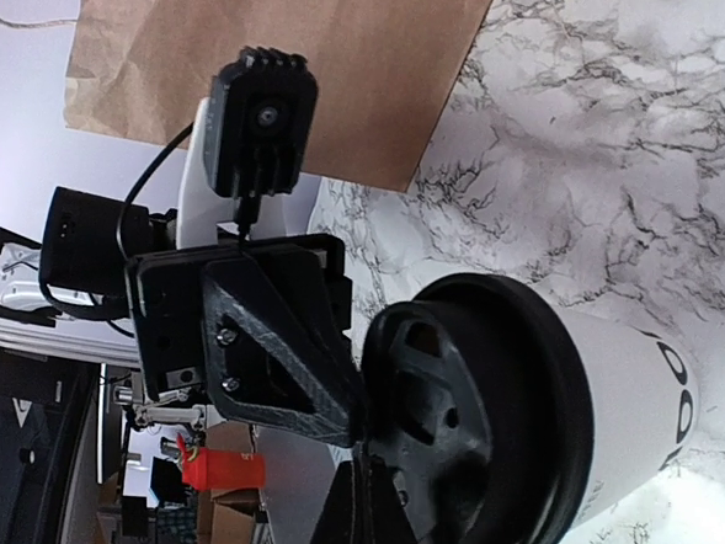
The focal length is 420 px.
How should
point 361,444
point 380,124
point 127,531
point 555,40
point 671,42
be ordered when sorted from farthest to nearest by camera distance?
point 127,531
point 380,124
point 555,40
point 671,42
point 361,444

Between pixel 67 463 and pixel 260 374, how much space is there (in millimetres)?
5496

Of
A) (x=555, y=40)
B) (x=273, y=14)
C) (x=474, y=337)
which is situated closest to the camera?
(x=474, y=337)

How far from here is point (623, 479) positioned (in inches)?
3.58

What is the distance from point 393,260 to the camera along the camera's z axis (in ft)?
1.305

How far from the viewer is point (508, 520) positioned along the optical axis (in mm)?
75

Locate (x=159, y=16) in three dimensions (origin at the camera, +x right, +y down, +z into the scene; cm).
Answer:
(-14.4, -18.1, 24.0)

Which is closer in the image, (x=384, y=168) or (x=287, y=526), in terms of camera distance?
(x=384, y=168)

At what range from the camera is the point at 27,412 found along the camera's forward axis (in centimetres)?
353.6

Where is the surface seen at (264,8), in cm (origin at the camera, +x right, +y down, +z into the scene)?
(-7.0, -18.9, 25.9)

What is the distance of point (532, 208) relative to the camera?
0.237m

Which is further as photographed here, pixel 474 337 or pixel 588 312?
pixel 588 312

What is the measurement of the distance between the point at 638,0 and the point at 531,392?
0.219 meters

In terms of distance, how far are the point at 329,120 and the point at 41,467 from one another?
531.2 centimetres

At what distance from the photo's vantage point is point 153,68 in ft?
0.862

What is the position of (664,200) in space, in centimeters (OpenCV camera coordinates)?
(13.5, -3.1, 15.5)

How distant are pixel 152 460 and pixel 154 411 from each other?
3035 mm

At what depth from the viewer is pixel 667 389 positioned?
0.353 feet

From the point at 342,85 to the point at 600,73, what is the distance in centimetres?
19.4

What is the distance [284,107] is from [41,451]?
5.338 m

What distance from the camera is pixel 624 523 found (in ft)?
0.470

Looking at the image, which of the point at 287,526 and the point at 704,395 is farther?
the point at 287,526

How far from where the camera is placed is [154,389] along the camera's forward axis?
166mm
